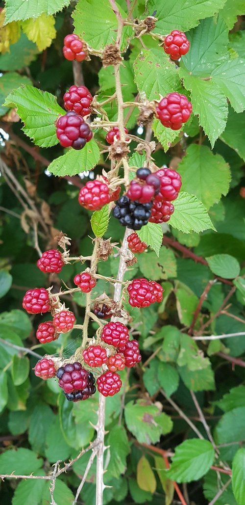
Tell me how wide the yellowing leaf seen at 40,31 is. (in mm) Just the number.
23

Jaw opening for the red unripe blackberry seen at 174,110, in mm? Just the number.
16

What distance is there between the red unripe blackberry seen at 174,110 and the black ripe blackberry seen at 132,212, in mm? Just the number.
50

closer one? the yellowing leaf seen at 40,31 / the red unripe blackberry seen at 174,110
red unripe blackberry

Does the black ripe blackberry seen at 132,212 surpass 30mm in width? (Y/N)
N

